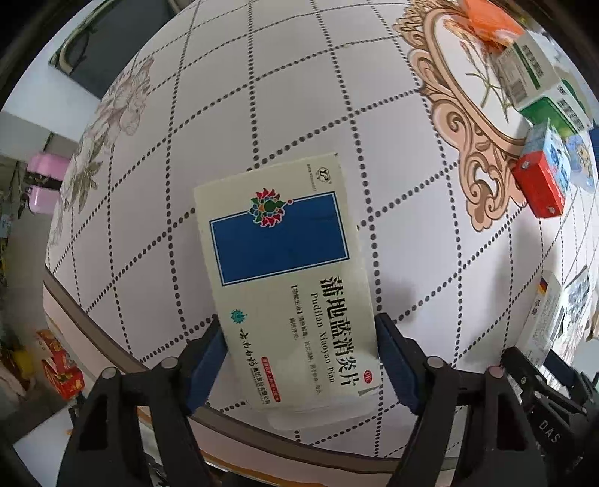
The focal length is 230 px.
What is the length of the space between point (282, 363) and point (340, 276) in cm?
5.3

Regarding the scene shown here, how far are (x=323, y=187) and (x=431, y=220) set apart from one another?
0.093 metres

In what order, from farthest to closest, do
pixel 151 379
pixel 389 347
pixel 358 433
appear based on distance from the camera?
1. pixel 358 433
2. pixel 389 347
3. pixel 151 379

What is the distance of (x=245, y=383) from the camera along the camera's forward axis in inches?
4.25

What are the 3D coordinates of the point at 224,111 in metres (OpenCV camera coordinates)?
(-0.056, -0.104, 0.138)

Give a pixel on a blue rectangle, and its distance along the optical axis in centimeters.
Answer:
(284, 270), 10.5 centimeters

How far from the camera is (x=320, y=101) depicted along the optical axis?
0.133m

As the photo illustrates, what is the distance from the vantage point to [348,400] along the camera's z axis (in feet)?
0.359

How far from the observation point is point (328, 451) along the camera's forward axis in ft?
0.513

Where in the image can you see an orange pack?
(486, 18)

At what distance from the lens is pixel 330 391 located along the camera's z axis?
10.9 cm

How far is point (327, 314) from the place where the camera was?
0.106 m

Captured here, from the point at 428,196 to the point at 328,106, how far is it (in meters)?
0.095

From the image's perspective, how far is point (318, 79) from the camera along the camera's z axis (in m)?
0.131

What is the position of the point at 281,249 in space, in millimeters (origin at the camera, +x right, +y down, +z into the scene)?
(-9, -2, 104)

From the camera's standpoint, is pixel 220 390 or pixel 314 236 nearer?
pixel 314 236

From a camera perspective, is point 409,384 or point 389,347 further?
point 389,347

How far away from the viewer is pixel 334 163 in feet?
0.334
